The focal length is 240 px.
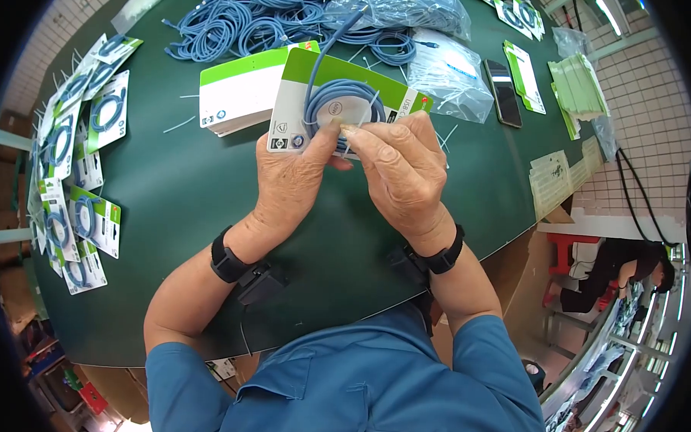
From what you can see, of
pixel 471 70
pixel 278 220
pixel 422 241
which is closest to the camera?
pixel 278 220

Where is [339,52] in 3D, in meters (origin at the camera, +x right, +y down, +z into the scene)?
(-0.011, -0.281, 0.335)

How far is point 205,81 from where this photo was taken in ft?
0.83

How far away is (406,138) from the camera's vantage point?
7.18 inches

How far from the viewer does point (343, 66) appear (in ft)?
0.62

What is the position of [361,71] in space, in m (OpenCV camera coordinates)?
(0.016, -0.140, 0.198)

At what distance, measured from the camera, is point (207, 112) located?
0.836ft

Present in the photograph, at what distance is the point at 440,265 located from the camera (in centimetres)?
27.6

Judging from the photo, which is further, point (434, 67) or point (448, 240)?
point (434, 67)

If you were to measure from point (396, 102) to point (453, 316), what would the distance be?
0.33 meters

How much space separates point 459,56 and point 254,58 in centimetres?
35.4

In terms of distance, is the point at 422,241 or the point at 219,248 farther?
the point at 422,241

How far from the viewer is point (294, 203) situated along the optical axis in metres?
0.22

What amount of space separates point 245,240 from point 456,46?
508mm

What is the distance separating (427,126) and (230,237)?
22.1 cm

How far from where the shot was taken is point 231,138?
12.45 inches

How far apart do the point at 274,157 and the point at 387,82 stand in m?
0.14

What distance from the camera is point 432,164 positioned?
7.40 inches

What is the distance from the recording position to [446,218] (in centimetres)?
26.1

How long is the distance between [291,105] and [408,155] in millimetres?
112

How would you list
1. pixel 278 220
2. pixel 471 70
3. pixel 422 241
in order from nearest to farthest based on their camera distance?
pixel 278 220 < pixel 422 241 < pixel 471 70

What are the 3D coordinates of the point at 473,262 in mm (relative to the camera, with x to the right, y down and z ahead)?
(179, 66, 289)

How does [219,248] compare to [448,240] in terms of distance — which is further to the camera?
[448,240]
